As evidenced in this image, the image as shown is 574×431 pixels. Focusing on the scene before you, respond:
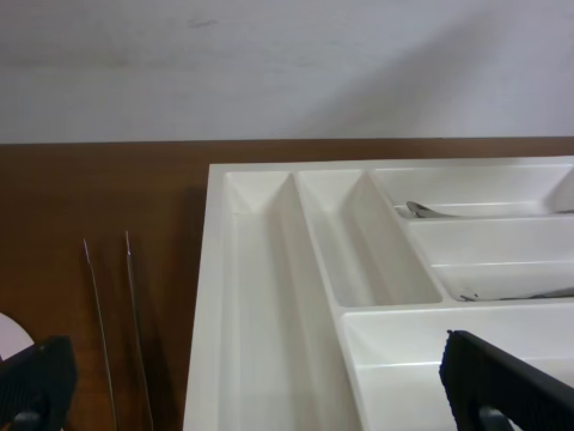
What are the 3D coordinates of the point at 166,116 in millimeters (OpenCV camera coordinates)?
(-184, -151, 583)

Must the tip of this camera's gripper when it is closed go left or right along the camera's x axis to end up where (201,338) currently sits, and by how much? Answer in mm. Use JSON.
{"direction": "left", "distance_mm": 46}

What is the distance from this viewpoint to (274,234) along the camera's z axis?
0.408 metres

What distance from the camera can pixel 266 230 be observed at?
41.3cm

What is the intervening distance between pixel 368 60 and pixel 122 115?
37.5 centimetres

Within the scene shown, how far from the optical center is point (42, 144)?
0.573 metres

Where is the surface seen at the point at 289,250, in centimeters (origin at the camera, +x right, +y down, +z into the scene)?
(0.2, 3.5, 38.6)

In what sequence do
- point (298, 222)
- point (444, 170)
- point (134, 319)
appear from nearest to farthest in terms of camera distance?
point (134, 319) < point (298, 222) < point (444, 170)

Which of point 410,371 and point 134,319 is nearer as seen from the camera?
point 410,371

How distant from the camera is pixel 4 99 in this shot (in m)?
0.545

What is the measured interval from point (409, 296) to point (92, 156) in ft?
1.532

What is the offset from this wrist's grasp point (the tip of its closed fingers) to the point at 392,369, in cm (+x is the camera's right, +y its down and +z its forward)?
(8.2, 7.5, 18.5)

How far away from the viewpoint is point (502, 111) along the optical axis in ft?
2.068

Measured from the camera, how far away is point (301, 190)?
0.405 m

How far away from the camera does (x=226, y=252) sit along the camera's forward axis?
325 mm

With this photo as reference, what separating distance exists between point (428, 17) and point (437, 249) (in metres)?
0.359

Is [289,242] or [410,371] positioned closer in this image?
[410,371]

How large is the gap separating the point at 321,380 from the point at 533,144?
22.09 inches

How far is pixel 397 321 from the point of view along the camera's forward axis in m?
0.264

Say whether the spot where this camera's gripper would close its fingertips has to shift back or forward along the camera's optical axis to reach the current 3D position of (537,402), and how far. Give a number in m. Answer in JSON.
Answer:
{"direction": "back", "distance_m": 0.028}

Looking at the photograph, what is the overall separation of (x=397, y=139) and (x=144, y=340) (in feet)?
1.621

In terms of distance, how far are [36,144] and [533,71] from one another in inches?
30.08

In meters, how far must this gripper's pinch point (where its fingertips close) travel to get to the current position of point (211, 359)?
0.142

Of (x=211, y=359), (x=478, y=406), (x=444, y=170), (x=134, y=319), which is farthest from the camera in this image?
(x=444, y=170)

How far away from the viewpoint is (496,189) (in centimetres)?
45.3

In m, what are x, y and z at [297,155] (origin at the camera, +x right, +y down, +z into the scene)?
(0.014, -0.088, 0.572)

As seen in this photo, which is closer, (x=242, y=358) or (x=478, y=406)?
(x=478, y=406)
